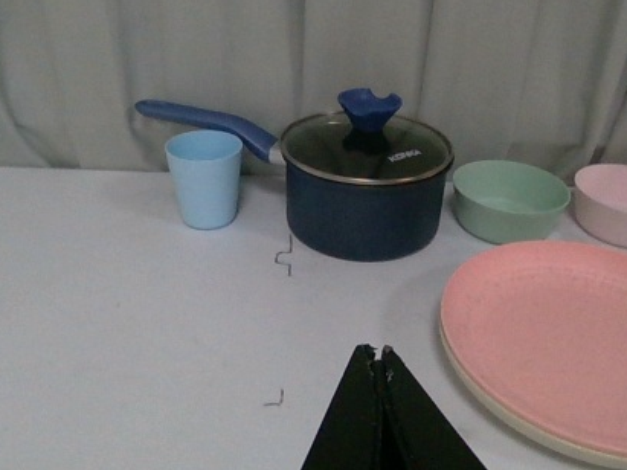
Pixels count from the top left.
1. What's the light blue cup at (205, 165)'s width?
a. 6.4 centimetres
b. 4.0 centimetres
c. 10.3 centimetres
a
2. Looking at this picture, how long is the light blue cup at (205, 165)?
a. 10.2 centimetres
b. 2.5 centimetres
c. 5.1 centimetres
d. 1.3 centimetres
a
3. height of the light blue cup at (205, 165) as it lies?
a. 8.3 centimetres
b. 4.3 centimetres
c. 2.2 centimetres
a
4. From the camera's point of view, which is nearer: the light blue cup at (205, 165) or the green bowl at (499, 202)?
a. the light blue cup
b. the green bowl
a
